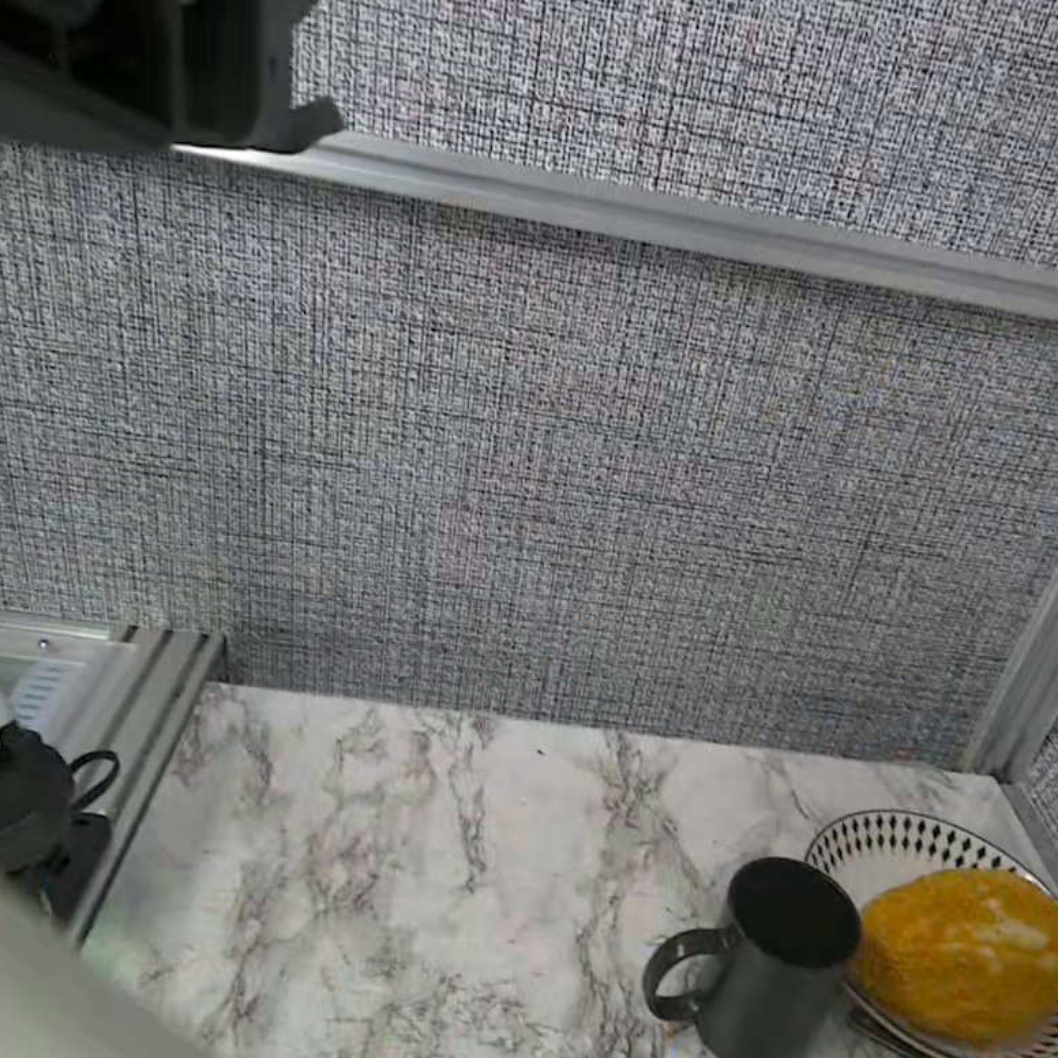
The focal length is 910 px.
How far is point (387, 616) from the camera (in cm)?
80.0
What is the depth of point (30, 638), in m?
0.75
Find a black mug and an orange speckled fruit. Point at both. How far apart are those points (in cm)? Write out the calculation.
Black mug: at (766, 997), depth ≈ 52.5 cm
Orange speckled fruit: at (965, 963), depth ≈ 57.4 cm
Difference in the image plane ≈ 13.5 cm
Depth difference = 57.4 − 52.5 = 4.9 cm
Straight-line distance = √(difference in the image plane² + depth difference²) = √(13.5² + 4.9²) = 14.4 cm
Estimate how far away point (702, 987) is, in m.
0.56
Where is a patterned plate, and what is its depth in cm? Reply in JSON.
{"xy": [875, 850], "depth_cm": 71.1}
